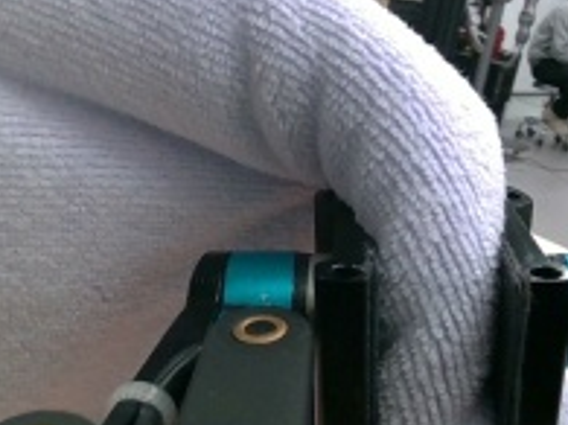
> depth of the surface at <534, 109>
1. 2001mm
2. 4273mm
2. 4273mm
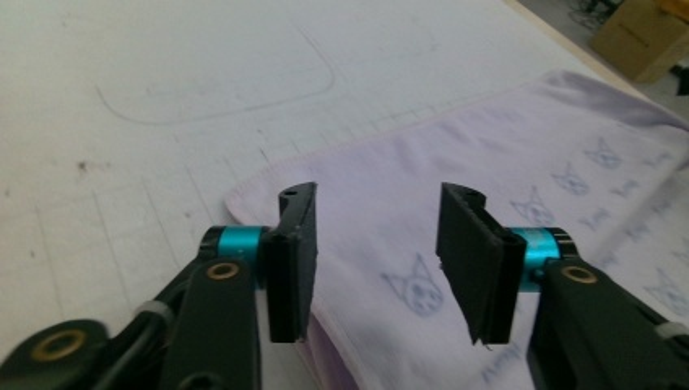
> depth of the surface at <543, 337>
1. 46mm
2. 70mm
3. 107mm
2. 70mm
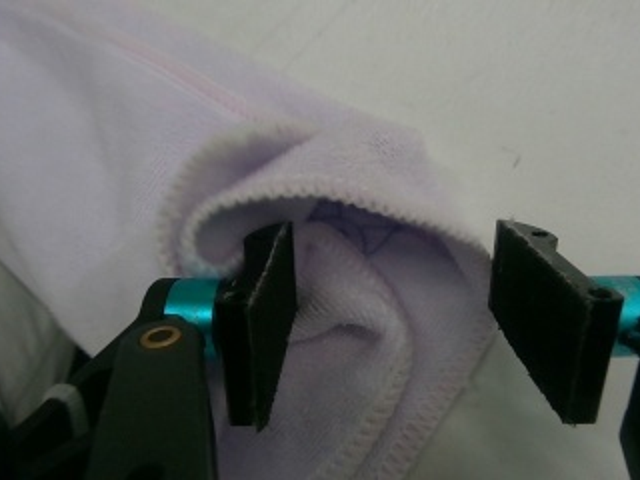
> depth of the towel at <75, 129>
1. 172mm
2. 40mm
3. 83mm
1. 172mm
